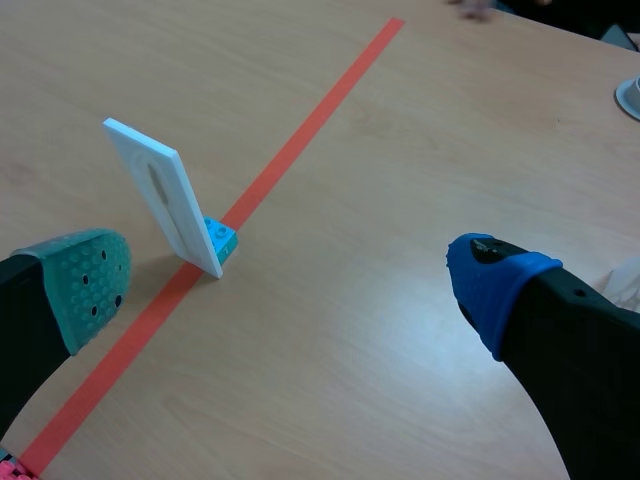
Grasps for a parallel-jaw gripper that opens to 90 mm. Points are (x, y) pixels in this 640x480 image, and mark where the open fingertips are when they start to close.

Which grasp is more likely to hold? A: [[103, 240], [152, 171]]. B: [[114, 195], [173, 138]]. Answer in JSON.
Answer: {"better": "B", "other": "finger_hits_object"}

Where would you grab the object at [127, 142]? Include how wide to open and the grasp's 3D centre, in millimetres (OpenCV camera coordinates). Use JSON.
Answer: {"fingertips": [[105, 161], [206, 187]], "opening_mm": 73, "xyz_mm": [-110, -41, 250]}

